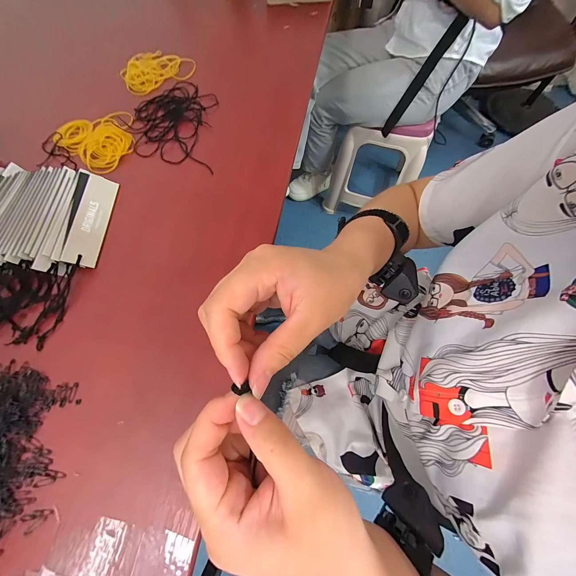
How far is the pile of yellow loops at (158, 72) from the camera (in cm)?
43.6
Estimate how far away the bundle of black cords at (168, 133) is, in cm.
38.9
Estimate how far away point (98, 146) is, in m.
0.370
